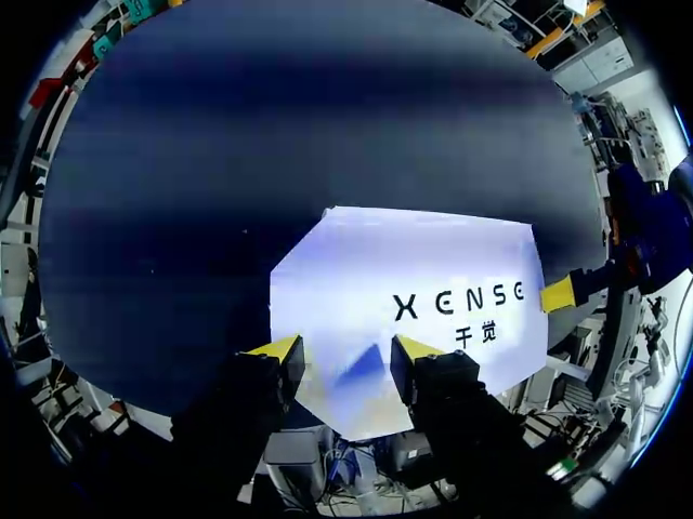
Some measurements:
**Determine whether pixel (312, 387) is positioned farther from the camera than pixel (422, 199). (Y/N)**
N

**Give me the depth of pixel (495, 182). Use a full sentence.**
Judging by eye, pixel (495, 182) is 21.1 centimeters from the camera.

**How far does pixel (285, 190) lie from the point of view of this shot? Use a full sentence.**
The image puts pixel (285, 190) at a depth of 17.1 centimeters.

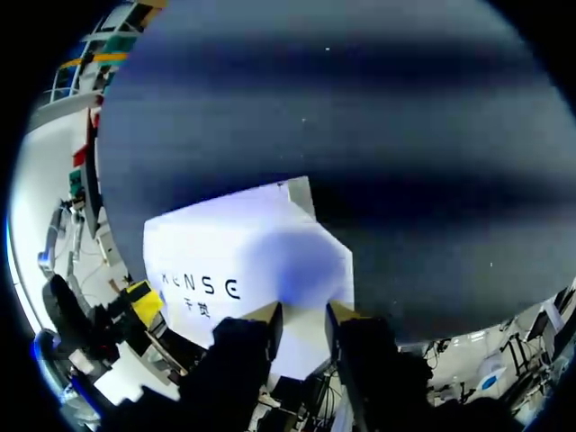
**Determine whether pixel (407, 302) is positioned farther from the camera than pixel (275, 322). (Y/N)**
Y

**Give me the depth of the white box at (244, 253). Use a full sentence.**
Judging by eye, the white box at (244, 253) is 12.2 centimeters from the camera.

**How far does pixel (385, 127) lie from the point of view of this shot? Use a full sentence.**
The image puts pixel (385, 127) at a depth of 10.3 centimeters.

